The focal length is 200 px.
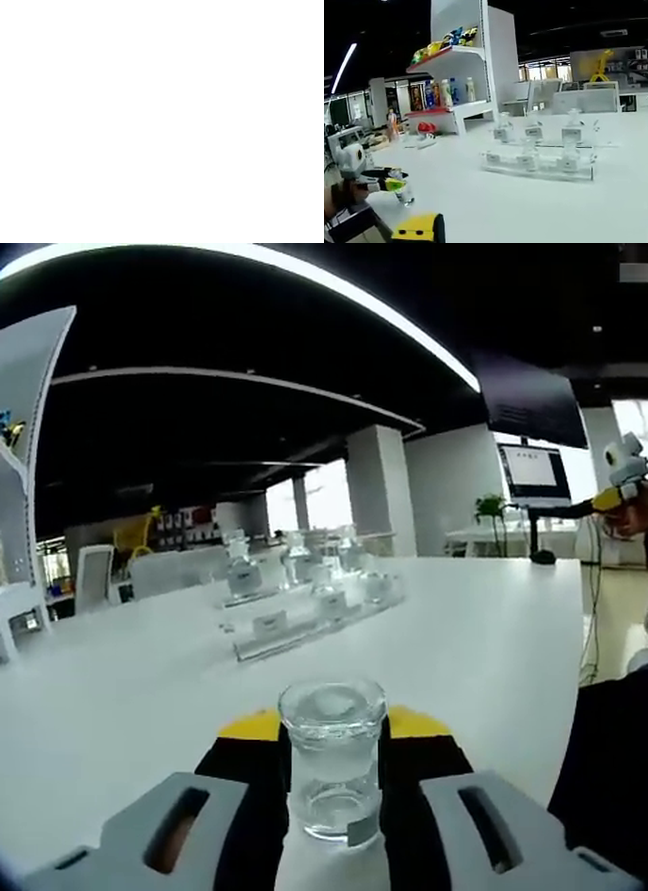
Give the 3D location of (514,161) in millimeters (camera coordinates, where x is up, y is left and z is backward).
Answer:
(-110, -77, -534)

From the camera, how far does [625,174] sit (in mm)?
369

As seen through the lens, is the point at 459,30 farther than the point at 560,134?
Yes

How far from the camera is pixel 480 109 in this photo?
4.484 ft

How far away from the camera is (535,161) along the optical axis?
49.2 cm

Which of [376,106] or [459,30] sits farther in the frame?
[376,106]

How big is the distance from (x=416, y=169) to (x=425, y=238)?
685mm

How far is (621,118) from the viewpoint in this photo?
0.88m

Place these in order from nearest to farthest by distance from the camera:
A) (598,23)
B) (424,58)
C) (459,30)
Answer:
(459,30) → (424,58) → (598,23)

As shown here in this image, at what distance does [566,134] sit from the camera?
46.2 cm

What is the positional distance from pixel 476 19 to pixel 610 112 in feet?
3.87

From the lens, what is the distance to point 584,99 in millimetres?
1218

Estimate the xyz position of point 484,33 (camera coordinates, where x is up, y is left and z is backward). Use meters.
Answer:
(0.643, 0.043, -1.376)

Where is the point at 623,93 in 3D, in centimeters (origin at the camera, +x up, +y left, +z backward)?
(38.5, -176.6, -213.3)

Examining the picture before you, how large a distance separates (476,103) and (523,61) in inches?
187.96

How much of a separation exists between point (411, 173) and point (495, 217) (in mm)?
442

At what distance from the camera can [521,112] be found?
3.03 meters

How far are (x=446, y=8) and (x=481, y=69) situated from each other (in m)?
0.75

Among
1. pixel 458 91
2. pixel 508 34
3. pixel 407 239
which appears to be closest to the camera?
pixel 407 239

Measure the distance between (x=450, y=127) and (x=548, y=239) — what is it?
1.06 m

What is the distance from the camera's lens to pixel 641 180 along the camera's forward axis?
0.32 meters

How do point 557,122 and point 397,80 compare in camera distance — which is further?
point 397,80

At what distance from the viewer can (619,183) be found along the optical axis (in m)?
0.35
